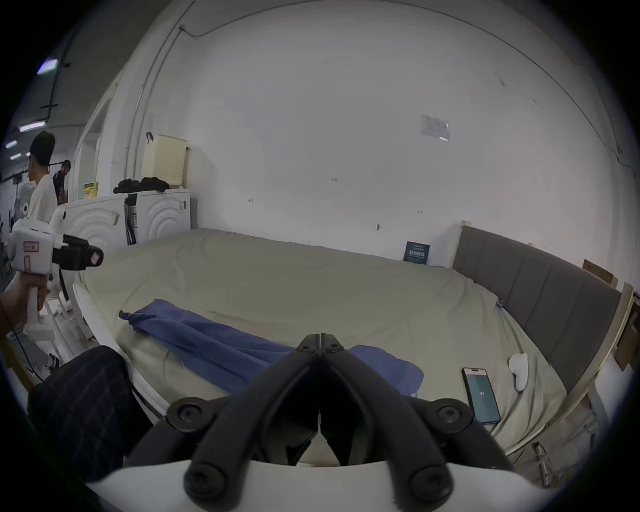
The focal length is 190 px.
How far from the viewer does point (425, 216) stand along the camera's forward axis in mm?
1151

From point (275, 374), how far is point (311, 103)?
155.0 centimetres

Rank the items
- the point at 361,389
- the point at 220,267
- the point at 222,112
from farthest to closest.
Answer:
the point at 222,112 > the point at 220,267 > the point at 361,389

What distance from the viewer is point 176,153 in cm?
122.9

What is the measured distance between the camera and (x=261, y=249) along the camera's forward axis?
105.3cm

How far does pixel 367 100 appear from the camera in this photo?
1.006 m

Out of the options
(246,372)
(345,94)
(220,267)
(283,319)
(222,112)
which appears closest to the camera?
(246,372)

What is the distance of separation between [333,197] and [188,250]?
961 mm

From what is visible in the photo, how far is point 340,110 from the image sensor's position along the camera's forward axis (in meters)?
1.067

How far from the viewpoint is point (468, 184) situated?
1.007 m

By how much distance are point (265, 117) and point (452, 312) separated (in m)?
1.688

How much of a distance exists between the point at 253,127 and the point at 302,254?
1.114 m

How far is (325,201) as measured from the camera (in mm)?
1272

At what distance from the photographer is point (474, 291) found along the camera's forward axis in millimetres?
673

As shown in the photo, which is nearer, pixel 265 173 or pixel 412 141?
pixel 412 141

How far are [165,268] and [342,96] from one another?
1.500 meters

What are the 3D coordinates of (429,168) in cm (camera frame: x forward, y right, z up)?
(105.7, 74.1, 59.3)

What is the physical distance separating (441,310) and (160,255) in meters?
1.270

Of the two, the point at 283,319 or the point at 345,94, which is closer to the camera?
the point at 283,319

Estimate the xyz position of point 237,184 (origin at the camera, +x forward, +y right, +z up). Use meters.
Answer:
(1.377, -0.668, 0.584)

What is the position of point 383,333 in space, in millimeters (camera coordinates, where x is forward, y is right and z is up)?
(456, 168, -204)

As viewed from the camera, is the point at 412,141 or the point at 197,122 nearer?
the point at 412,141

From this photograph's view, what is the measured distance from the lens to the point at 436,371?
0.326 meters
